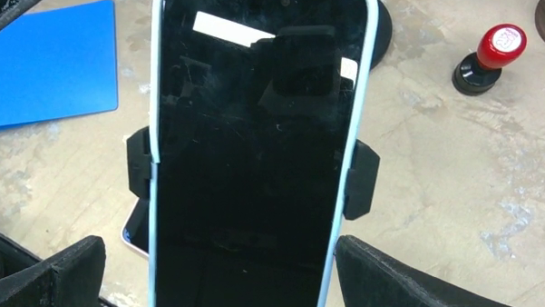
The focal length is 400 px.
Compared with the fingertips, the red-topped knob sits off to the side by 251mm right.
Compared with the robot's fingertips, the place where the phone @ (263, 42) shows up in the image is higher.
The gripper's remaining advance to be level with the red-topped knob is 247mm.
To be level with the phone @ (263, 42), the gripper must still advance 46mm.
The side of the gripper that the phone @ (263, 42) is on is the right.
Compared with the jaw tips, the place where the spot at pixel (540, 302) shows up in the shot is lower.
